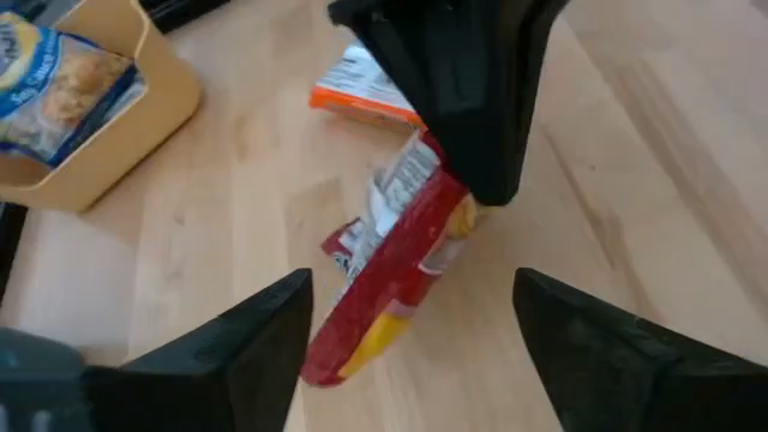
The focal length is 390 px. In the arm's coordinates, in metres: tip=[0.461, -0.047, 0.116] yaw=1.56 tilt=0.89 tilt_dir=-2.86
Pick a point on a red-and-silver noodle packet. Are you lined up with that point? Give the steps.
Red-and-silver noodle packet: at (396, 257)
Going straight down, the gripper lands at: (478, 350)
Gap right in the picture ≈ -0.013 m
Gap up in the picture ≈ 0.016 m
Picture right, in the arm's axes = (cos(yaw), sin(yaw)) = (cos(1.56), sin(1.56)) = (0.011, 1.000)
Picture up, in the arm's axes = (-sin(yaw), cos(yaw)) = (-1.000, 0.011)
Move = gap right × picture right + gap up × picture up = -0.013 × (0.011, 1.000) + 0.016 × (-1.000, 0.011) = (-0.016, -0.013) m
Target = tip + move = (0.461, -0.047) + (-0.016, -0.013) = (0.445, -0.060) m
Distance to move = √((-0.016)² + (-0.013)²) = 0.021 m
Lined up (within 0.02 m)? 0.021 ≥ 0.02, so no
